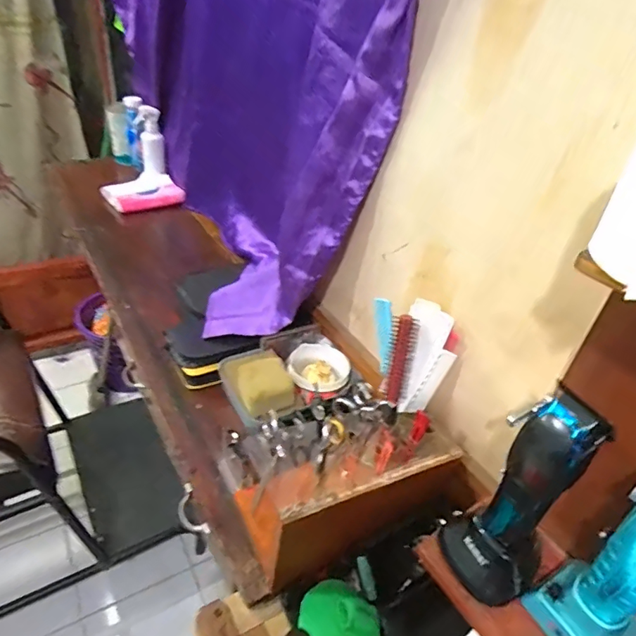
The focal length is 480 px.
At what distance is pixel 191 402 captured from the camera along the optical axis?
2.204ft

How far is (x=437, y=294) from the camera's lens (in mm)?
526

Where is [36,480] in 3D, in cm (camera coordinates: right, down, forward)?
(-57.3, 33.2, 97.5)

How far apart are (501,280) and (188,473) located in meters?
0.43

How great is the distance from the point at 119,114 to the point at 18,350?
0.66m

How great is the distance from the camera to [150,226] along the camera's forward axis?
1.13m

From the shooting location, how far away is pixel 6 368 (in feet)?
4.01

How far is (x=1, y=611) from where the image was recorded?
1.16 meters

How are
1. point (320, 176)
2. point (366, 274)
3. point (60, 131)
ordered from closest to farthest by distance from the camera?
point (320, 176) < point (366, 274) < point (60, 131)

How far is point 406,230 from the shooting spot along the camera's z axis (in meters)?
0.54

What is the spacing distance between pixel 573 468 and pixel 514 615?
0.522ft

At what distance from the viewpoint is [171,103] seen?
1.13 meters

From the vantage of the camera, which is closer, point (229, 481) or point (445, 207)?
point (445, 207)

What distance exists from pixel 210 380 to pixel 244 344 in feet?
0.23

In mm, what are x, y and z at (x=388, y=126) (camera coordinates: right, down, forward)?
(76, -205, 512)

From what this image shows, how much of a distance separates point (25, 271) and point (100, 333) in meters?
0.49

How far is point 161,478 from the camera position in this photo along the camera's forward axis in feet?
4.49

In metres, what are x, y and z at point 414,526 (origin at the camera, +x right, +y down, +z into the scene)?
(0.107, 0.232, 0.533)

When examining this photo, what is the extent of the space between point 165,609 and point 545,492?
1335 millimetres

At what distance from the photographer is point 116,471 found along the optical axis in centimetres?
136.1

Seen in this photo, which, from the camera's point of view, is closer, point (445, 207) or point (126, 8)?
point (445, 207)

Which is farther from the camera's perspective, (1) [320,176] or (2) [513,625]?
(1) [320,176]

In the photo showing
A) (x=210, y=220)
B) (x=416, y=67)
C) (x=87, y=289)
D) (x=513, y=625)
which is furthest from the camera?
(x=87, y=289)
